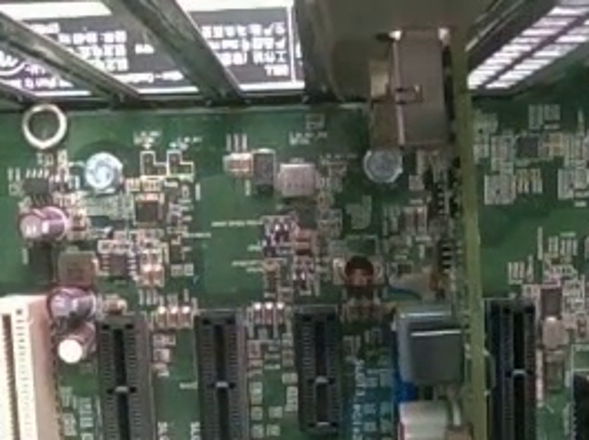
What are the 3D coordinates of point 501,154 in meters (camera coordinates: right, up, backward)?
(0.044, 0.014, -0.185)

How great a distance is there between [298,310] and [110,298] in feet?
0.131

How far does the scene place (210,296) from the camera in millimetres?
187

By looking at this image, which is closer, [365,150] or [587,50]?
[587,50]

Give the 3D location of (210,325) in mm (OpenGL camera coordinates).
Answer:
(-17, -22, -184)

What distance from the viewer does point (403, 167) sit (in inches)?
7.32

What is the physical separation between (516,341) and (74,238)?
0.095 m

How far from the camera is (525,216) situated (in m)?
0.185

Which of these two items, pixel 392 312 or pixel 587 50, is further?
pixel 392 312

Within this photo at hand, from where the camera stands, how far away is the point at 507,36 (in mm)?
113

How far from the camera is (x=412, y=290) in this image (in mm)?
186

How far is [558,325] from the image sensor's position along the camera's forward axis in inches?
7.24

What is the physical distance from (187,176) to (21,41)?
69 millimetres

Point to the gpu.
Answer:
(454, 432)

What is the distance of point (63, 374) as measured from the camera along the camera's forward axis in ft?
0.612

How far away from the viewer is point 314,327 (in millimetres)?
183

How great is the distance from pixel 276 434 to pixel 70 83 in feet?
0.272
